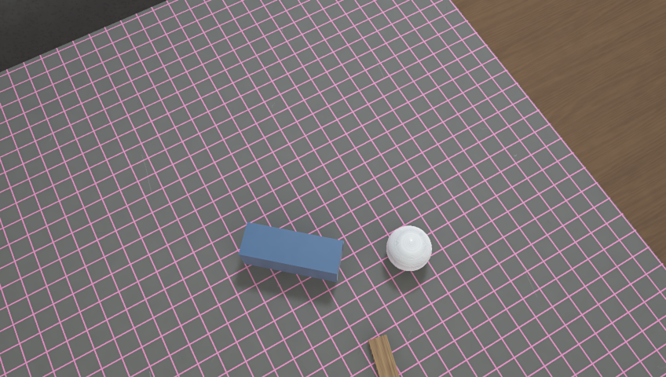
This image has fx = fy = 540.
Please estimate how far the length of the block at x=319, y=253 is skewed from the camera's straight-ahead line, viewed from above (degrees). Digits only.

77

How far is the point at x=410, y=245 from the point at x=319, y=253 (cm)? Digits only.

8.7

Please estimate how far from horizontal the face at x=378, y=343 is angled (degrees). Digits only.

0

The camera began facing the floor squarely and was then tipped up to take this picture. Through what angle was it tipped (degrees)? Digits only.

21

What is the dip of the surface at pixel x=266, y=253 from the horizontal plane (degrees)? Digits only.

0

